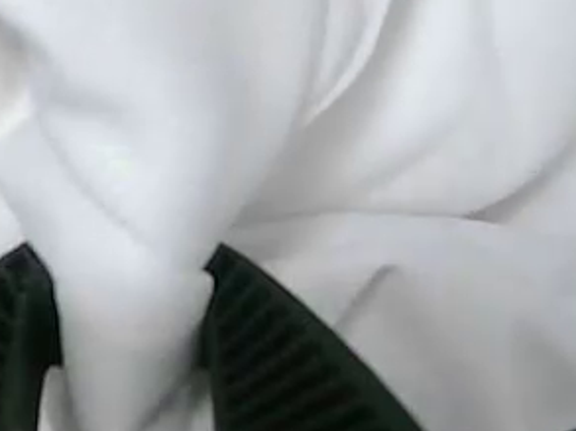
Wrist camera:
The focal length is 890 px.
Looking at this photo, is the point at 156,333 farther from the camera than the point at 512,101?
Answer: nope
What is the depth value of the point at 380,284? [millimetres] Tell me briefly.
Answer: The estimated depth of the point at 380,284 from the camera is 149 mm.
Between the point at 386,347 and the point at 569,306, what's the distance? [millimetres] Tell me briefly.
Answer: The distance from the point at 386,347 to the point at 569,306 is 31 mm.
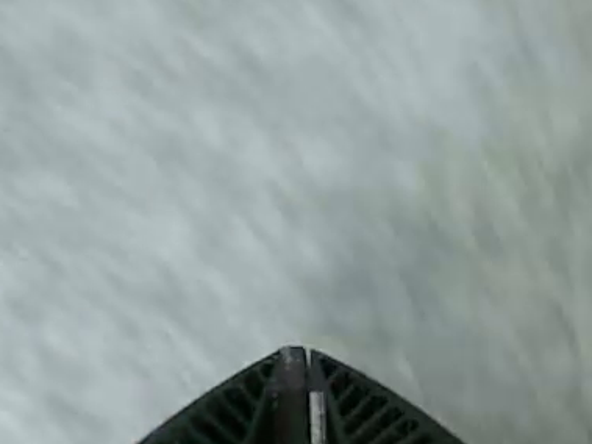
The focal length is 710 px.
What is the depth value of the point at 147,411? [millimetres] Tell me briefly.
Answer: The estimated depth of the point at 147,411 from the camera is 147 mm.
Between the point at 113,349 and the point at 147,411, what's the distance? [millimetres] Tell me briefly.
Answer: The distance from the point at 113,349 to the point at 147,411 is 15 mm.
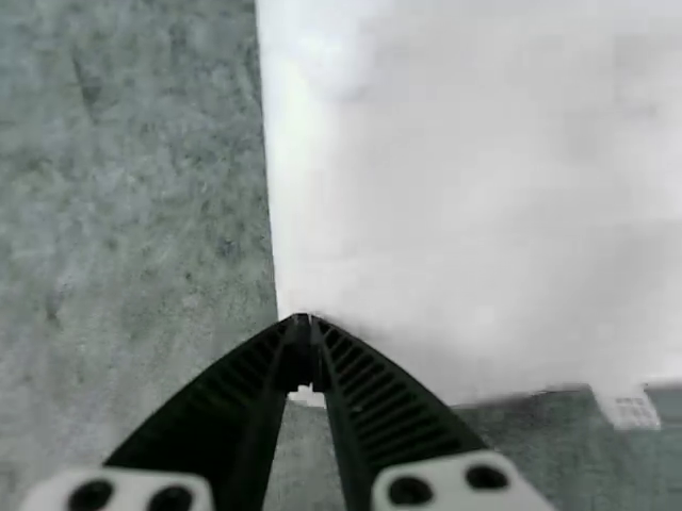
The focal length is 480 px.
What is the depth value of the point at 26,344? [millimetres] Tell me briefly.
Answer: The estimated depth of the point at 26,344 from the camera is 160 mm.
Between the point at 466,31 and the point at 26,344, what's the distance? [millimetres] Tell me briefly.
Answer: The distance from the point at 466,31 to the point at 26,344 is 169 mm.
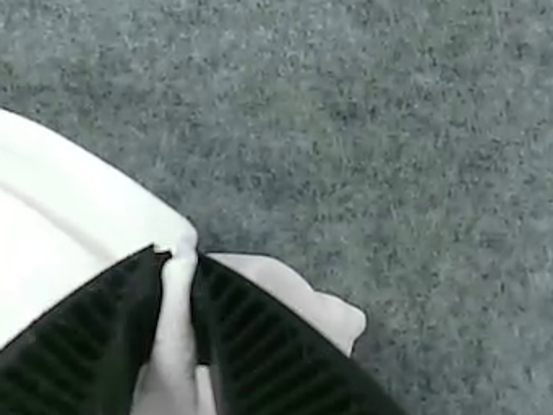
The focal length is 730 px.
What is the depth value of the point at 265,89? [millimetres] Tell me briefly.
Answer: The estimated depth of the point at 265,89 from the camera is 202 mm.
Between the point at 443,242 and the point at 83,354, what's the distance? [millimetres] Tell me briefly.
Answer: The distance from the point at 443,242 to the point at 83,354 is 127 mm.
